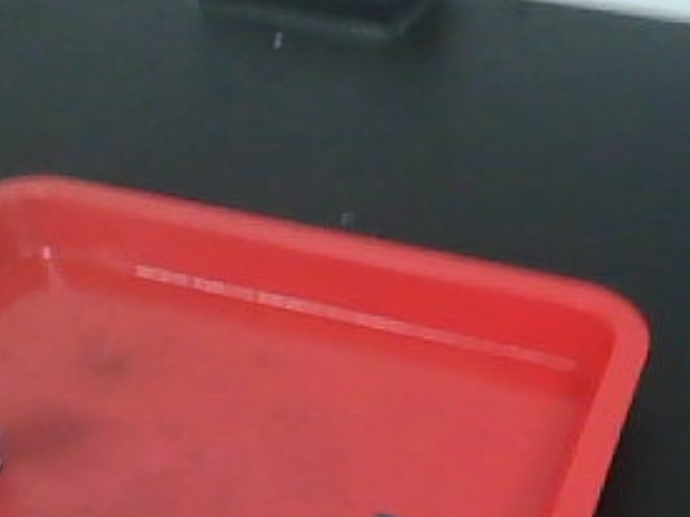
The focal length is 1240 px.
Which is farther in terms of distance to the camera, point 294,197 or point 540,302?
point 294,197

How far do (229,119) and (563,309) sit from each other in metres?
0.282

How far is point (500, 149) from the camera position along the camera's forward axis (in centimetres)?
69.9

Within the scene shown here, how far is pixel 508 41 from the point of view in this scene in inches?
31.93

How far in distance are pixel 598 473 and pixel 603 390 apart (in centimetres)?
4.6

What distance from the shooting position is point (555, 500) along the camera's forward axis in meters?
0.462

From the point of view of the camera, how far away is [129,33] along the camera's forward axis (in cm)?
83.4

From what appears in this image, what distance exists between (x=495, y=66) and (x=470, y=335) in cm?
27.9

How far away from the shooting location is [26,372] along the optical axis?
1.822ft

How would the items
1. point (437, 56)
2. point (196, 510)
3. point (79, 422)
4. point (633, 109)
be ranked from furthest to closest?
1. point (437, 56)
2. point (633, 109)
3. point (79, 422)
4. point (196, 510)

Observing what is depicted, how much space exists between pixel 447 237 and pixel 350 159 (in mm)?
95

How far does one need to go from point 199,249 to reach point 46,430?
0.115 m

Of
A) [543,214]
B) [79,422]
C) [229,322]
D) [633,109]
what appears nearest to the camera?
[79,422]

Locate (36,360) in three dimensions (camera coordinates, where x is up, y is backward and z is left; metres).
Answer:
(-0.045, -0.561, 0.133)

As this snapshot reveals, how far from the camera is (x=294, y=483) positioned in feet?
1.609

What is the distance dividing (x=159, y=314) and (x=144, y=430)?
7.8cm

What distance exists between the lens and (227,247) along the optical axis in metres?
0.587

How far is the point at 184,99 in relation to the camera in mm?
761

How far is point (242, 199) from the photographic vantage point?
66.5 cm

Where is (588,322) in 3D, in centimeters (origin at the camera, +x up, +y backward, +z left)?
(-2.7, -52.6, -10.4)

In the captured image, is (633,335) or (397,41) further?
(397,41)

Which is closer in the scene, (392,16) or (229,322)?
(229,322)

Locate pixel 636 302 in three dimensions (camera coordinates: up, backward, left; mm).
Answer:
(-21, -577, -137)
